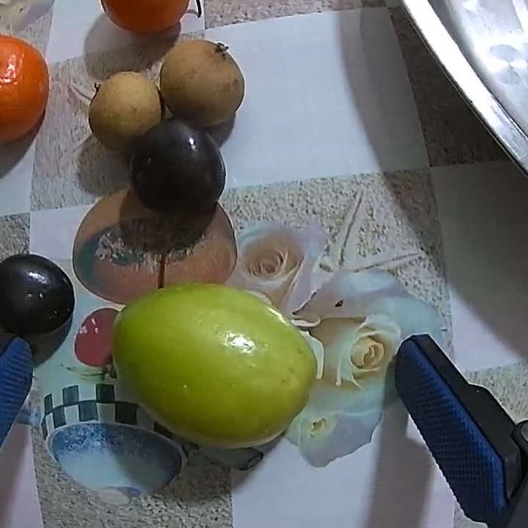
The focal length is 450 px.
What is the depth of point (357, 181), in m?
0.13
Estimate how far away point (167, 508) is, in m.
0.12
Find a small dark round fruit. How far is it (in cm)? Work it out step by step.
Pixel: (177, 166)
Endpoints: (174, 118), (180, 211)
Size in pixels = sqrt((180 - 174)**2 + (211 - 118)**2) = 93 px
Actual size ~ 2.6 cm
Distance from the camera = focal length * actual size / size in pixels = 450 * 2.6 / 93 = 12.6 cm
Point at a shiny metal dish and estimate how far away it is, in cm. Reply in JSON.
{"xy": [514, 1], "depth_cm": 12.9}
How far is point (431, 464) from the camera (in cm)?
10.3
